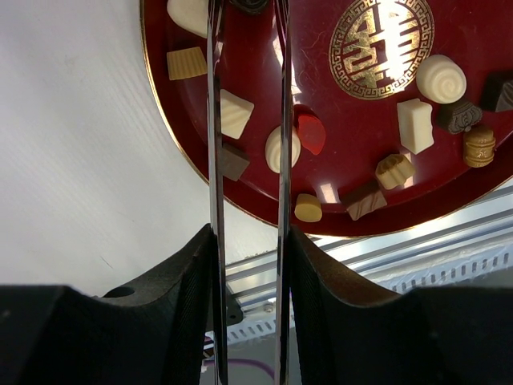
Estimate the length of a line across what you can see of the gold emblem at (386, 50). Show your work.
Actual span: about 6.9 cm
Edge pixels: (329, 50), (430, 50)
Apparent span = 430 - 329 = 101 px
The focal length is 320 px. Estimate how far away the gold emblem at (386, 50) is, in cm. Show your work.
Depth = focal length * actual span / apparent span = 320 * 6.9 / 101 = 21.9 cm
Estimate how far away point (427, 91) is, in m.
0.22
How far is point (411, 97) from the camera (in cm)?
22.9
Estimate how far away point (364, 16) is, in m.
0.20
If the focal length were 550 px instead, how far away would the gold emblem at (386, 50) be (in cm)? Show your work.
Depth = focal length * actual span / apparent span = 550 * 6.9 / 101 = 37.6 cm
